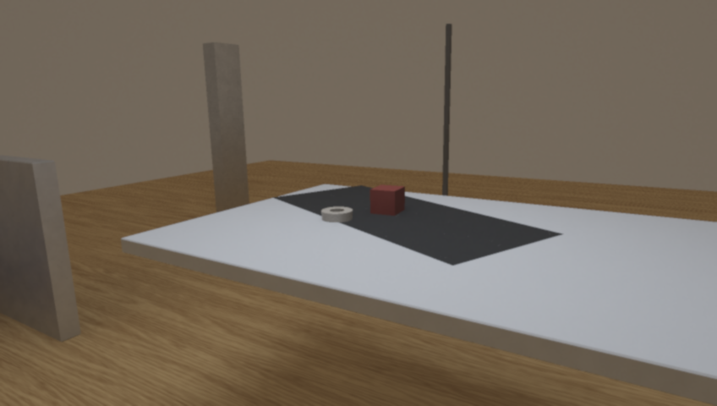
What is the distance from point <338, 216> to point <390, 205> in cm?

13

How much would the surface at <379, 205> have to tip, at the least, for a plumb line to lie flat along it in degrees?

0

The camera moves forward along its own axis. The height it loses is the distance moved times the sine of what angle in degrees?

12

